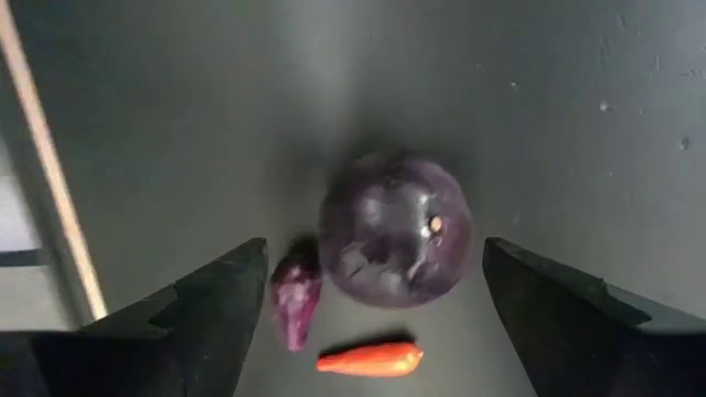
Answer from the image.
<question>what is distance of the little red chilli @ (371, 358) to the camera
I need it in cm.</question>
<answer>19.0 centimetres</answer>
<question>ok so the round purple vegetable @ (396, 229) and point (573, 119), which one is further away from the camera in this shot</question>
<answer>Point (573, 119)</answer>
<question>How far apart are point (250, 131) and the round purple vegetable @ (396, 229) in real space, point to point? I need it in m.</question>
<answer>0.095 metres</answer>
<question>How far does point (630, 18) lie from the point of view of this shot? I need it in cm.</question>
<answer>16.5 centimetres</answer>
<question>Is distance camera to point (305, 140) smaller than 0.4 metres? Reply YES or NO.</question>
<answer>YES</answer>
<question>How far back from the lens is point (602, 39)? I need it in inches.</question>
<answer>6.6 inches</answer>
